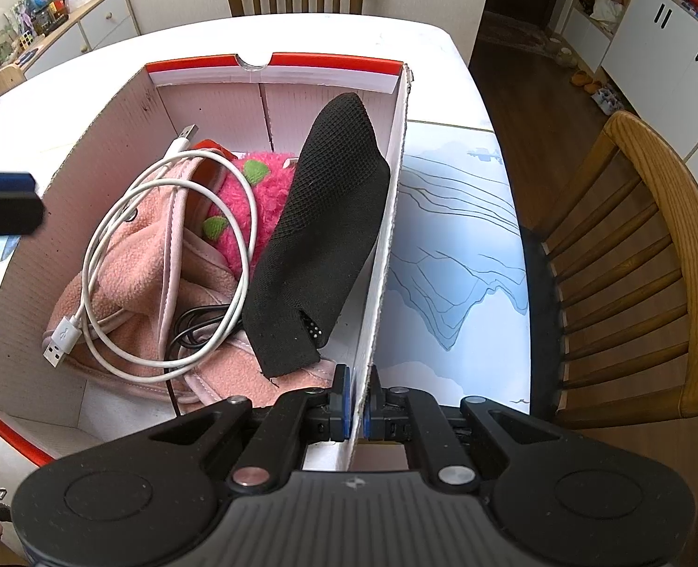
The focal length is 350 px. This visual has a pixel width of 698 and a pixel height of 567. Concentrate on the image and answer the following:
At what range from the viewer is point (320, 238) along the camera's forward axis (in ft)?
0.516

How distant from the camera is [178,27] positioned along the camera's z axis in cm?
41.3

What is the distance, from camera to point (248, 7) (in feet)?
2.743

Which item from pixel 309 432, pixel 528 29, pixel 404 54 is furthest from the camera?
pixel 528 29

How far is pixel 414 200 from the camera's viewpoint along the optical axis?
0.893 feet

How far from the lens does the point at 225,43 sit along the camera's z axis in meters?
0.374

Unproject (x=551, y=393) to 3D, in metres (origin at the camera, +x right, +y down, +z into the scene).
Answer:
(0.328, 0.179, 0.472)

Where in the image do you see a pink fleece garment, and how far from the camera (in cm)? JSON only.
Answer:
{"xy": [124, 258], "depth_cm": 15.6}

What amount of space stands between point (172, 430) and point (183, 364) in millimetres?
114

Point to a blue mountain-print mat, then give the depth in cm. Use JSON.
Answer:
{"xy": [452, 240], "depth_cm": 25.9}

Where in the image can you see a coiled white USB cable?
(171, 240)

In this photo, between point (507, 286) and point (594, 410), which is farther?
point (594, 410)

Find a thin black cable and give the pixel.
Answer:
(194, 319)

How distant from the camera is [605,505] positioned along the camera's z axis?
38 millimetres

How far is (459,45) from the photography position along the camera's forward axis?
1007 mm

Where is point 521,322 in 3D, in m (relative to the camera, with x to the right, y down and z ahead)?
(0.129, 0.029, 0.236)

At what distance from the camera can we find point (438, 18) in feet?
2.971

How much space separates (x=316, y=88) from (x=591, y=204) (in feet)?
4.805

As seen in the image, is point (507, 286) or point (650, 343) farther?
point (650, 343)

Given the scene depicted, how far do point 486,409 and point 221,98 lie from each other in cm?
26.2

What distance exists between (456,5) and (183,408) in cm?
129.1
